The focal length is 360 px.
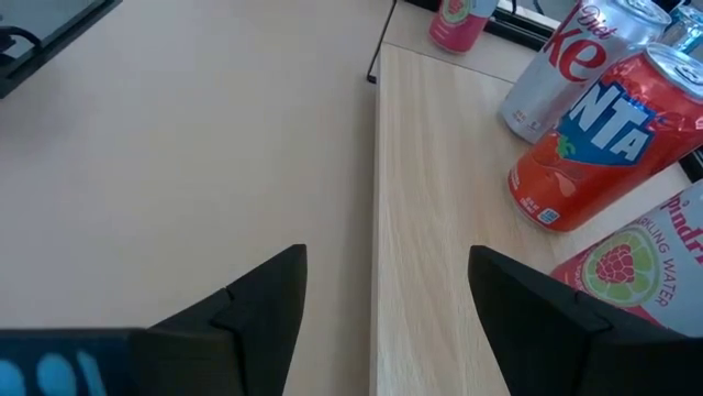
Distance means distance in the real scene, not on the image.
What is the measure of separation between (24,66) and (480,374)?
0.385 meters

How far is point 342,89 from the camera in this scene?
0.377 meters

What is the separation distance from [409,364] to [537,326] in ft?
0.392

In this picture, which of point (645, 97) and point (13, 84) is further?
point (13, 84)

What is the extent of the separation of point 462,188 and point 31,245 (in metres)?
0.273

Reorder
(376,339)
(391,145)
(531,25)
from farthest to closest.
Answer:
(531,25)
(391,145)
(376,339)

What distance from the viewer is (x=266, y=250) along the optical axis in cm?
23.9

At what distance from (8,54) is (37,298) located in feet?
0.697

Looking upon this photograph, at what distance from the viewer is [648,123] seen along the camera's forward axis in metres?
0.187

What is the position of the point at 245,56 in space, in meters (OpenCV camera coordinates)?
(-0.114, -0.145, 0.361)

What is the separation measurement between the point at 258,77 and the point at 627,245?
0.322m

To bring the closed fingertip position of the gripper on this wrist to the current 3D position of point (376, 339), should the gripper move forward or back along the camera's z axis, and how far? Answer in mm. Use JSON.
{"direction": "forward", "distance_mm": 75}

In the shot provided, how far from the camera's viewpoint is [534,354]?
2.90 inches

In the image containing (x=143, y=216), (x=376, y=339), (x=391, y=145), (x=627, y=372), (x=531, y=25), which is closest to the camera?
(x=627, y=372)

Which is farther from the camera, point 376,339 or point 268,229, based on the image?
point 268,229

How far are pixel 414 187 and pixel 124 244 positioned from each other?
7.45 inches

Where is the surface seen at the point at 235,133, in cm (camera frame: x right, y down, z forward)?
(-10.1, -5.5, 29.6)

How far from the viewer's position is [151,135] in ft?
0.885

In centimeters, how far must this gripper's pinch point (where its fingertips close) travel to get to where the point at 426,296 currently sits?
10.5

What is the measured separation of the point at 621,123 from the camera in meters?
0.196

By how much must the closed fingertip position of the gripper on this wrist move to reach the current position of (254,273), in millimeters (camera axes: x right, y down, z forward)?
(-34, -1, -26)

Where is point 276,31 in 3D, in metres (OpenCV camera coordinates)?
(-0.093, -0.192, 0.406)

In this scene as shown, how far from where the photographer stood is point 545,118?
0.303 metres

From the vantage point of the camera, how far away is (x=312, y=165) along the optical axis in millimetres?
299

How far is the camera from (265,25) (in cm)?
40.8

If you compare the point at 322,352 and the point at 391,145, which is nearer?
the point at 322,352

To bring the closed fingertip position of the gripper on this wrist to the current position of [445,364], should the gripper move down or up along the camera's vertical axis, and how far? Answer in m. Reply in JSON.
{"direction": "down", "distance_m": 0.066}
